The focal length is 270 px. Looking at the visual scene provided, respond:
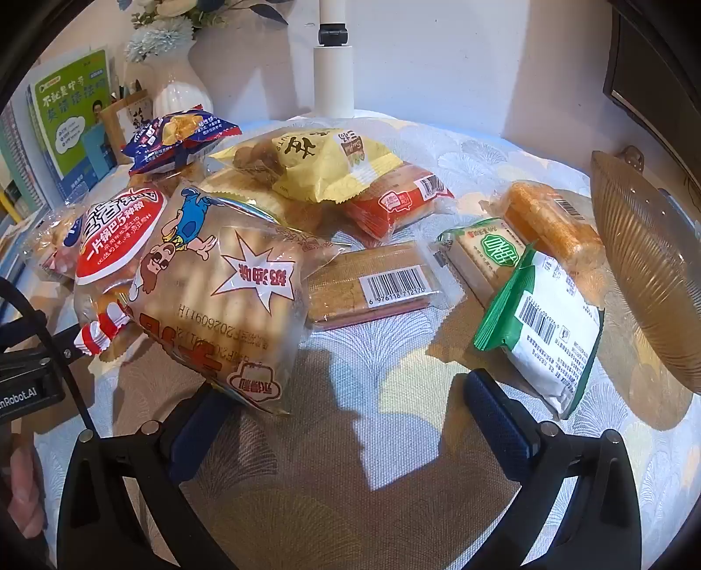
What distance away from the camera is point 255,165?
0.122 metres

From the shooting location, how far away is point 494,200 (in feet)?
0.599

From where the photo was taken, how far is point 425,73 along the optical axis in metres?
0.264

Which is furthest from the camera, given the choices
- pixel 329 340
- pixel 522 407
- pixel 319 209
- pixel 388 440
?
pixel 319 209

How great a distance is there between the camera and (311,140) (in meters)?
0.104

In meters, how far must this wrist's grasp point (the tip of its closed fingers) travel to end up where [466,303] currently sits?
0.068

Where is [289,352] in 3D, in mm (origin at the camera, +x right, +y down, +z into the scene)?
(-18, 19, 85)

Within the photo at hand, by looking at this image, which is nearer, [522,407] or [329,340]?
[522,407]

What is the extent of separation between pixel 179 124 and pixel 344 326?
0.635ft

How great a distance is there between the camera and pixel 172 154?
0.494 ft

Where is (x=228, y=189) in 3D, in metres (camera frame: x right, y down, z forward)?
(-0.068, -0.060, 0.137)

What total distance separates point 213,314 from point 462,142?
0.907 ft

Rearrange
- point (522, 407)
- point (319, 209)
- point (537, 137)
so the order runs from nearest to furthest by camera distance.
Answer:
point (522, 407)
point (319, 209)
point (537, 137)

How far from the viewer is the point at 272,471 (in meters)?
0.087

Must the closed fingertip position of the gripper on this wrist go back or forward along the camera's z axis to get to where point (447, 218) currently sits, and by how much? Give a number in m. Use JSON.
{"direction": "forward", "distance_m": 0.040}

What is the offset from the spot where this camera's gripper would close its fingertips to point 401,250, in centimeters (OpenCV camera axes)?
(2.6, -5.9, 0.5)

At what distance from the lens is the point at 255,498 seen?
0.259 feet

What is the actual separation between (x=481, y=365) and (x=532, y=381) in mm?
26

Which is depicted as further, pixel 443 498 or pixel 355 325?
pixel 355 325

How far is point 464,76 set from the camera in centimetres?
25.6

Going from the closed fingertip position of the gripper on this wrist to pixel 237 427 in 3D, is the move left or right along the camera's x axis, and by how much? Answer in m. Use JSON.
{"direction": "left", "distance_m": 0.047}

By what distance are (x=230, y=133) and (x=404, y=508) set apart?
0.823 ft

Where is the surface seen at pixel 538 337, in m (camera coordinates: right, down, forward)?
(0.080, 0.018, 0.091)

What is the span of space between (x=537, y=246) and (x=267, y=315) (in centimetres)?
15.7

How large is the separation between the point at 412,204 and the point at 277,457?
14.5 cm

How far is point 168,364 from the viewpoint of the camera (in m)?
0.112

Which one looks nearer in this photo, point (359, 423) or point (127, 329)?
point (359, 423)
